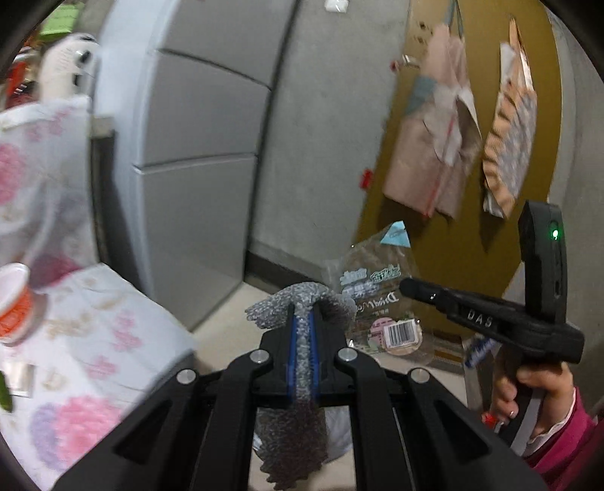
Tell me the distance from the viewpoint to the yellow door at <453, 234>.
711 mm
does the table at <113, 340> sit further than 500 mm away from the lens
No
Distance of pixel <459, 158> from the lens?
569 mm
Please report the distance between the lens and pixel <346, 232>.
918 mm
Which is the far one, pixel <174, 175> or pixel <171, 122>?
Pixel <174, 175>
How distant is the table at <113, 340> from the yellow door at <453, 234>?
950 mm
In terms of distance to the camera, which is greater: pixel <118, 195> or pixel <213, 227>?
Pixel <213, 227>
